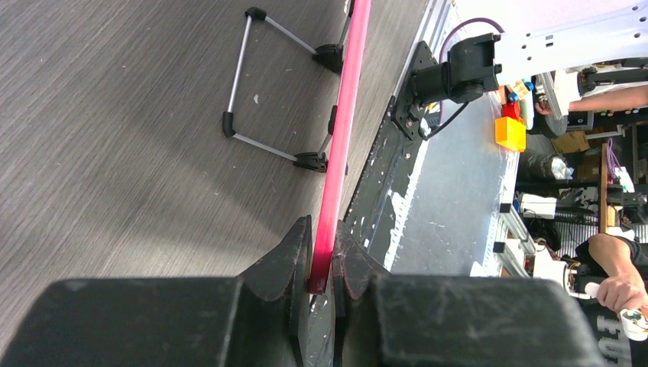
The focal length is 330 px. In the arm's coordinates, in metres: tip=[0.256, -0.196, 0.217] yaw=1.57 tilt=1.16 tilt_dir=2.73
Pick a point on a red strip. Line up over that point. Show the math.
Red strip: at (329, 212)
Spot straight below the gripper: (169, 226)
Gap right in the picture ≈ -0.026 m (as if seen from straight overhead; perspective puts the point's pixel right of the landing spot)
Gap up in the picture ≈ 0.004 m
Picture right, in the arm's axes = (cos(yaw), sin(yaw)) = (cos(1.57), sin(1.57)) = (0.001, 1.000)
Picture up, in the arm's axes = (-sin(yaw), cos(yaw)) = (-1.000, 0.001)
Move = gap right × picture right + gap up × picture up = -0.026 × (0.001, 1.000) + 0.004 × (-1.000, 0.001) = (-0.004, -0.026) m
Target = tip + move = (0.256, -0.196) + (-0.004, -0.026) = (0.252, -0.222) m
Distance to move = √((-0.004)² + (-0.026)²) = 0.026 m
Lined up before moving (within 0.02 m)? 0.026 ≥ 0.02, so no
